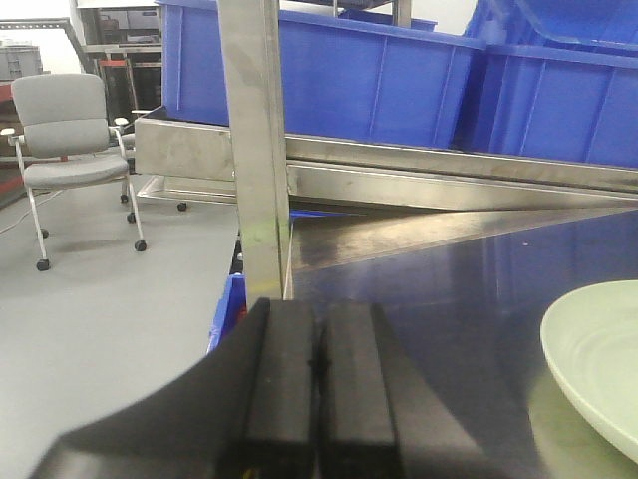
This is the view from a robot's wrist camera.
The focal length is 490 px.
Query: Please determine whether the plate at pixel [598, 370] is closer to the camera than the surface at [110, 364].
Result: yes
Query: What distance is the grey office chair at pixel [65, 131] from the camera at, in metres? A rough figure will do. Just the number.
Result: 2.69
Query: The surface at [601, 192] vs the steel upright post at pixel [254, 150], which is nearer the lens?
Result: steel upright post at pixel [254, 150]
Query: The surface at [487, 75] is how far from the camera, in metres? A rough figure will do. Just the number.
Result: 0.72
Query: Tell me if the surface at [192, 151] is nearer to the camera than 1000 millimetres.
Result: yes
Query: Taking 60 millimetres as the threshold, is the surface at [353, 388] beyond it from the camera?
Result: yes
